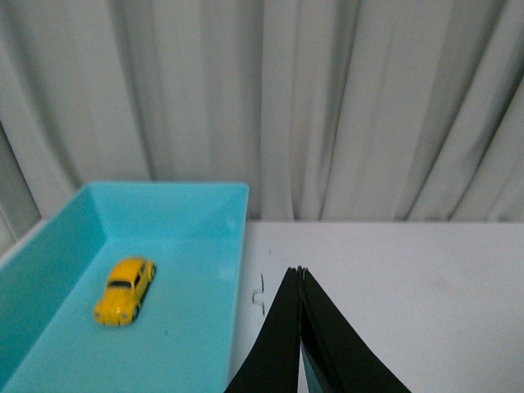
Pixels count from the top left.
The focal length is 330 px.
Before I do anything, I need to know how wide the yellow beetle toy is. Use millimetres. Answer: Maybe 48 mm.
Give me the depth of the yellow beetle toy. Use millimetres. Answer: Depth: 393 mm.
Please estimate the real-world length of the yellow beetle toy, taking its longest visible dimension. Use millimetres. Answer: It measures roughly 89 mm.
